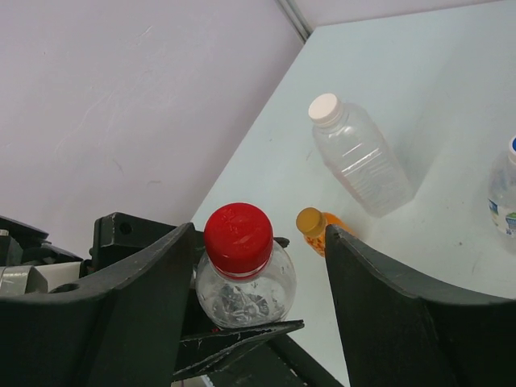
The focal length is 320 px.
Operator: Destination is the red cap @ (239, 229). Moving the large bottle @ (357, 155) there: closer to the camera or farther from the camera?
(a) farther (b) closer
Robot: (b)
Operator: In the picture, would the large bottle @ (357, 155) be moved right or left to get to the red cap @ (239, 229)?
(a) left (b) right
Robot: (a)
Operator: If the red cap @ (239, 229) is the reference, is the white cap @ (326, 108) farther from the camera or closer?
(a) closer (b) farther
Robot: (b)
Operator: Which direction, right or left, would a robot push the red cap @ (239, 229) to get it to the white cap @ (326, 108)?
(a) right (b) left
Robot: (a)
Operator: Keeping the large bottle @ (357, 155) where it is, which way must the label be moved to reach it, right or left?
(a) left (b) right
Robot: (a)
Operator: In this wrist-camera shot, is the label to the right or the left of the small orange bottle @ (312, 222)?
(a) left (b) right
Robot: (b)
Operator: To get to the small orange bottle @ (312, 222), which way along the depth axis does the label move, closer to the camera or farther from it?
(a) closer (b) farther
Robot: (b)
